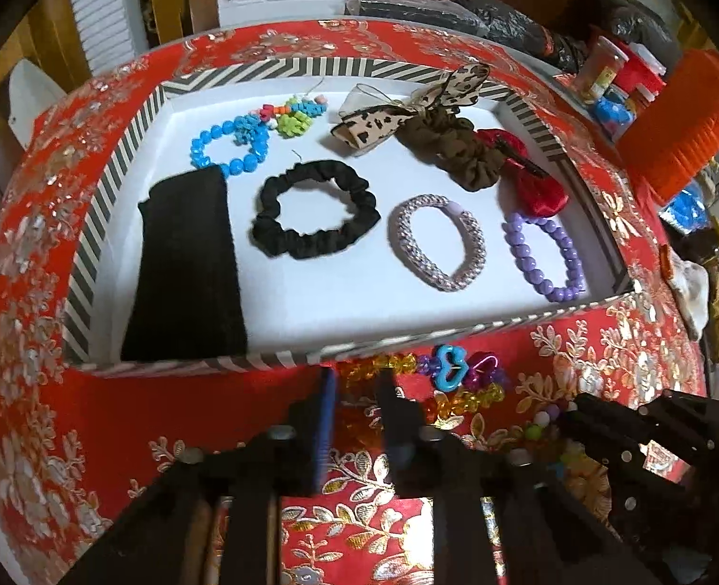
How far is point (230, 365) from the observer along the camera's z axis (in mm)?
92

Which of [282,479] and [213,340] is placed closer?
[282,479]

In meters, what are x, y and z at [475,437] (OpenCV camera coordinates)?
(0.058, 0.072, 0.125)

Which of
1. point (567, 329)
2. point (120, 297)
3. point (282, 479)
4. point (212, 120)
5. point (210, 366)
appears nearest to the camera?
point (282, 479)

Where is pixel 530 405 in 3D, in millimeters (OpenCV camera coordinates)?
(96, 62, 134)

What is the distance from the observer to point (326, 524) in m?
0.101

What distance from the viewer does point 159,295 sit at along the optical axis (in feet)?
0.315

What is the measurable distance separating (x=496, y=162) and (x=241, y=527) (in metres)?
0.230

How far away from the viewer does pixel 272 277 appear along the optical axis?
140mm

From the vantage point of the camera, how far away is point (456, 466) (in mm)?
61

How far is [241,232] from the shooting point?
0.484 ft

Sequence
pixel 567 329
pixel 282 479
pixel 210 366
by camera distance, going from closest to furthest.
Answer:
pixel 282 479, pixel 210 366, pixel 567 329

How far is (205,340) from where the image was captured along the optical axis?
98mm

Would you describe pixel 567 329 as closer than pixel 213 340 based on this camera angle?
No

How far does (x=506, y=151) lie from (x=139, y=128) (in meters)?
0.275

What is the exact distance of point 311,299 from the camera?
13.9cm

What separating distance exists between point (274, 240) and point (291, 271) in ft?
0.058

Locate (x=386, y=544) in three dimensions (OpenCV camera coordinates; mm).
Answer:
(13, 118, 99)

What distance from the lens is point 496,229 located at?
0.174 meters

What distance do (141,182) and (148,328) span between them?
0.127 m

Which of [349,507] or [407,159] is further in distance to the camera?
[407,159]

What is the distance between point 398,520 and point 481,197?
0.200 metres

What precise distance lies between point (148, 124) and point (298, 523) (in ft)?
0.889
